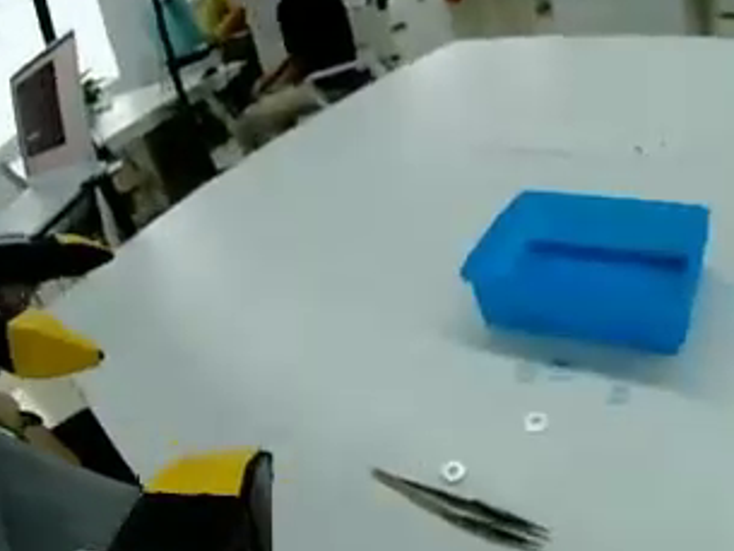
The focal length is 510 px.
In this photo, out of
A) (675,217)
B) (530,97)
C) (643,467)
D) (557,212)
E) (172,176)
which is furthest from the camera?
(172,176)

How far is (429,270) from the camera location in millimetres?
466

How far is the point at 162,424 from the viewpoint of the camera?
1.372 ft

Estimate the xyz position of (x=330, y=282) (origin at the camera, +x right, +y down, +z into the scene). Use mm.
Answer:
(-36, 8, 504)

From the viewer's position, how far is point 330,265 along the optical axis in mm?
528

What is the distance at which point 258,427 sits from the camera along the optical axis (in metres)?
0.38

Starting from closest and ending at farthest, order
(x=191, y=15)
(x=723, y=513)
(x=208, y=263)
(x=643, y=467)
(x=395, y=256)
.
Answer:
(x=723, y=513)
(x=643, y=467)
(x=395, y=256)
(x=208, y=263)
(x=191, y=15)

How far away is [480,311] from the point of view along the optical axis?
1.244 feet

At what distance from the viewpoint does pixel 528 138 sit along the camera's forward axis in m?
0.63

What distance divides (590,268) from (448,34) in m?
3.13

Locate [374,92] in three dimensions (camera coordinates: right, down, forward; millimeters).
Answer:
(3, -380, 1029)

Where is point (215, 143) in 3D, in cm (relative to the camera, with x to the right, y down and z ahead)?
(-79.4, -62.3, 243.9)

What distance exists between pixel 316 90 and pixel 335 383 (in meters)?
1.92

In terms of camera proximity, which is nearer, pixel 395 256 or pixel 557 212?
pixel 557 212

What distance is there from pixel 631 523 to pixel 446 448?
124mm

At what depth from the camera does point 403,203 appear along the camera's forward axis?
0.59m

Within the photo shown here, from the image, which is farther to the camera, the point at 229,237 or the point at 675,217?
the point at 229,237

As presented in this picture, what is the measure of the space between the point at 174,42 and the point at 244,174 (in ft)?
3.89

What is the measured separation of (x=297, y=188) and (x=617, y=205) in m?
0.47

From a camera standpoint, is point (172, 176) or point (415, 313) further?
point (172, 176)

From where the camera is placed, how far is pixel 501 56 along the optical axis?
3.282 feet

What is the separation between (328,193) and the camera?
671 millimetres

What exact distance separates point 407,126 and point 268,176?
0.24 metres
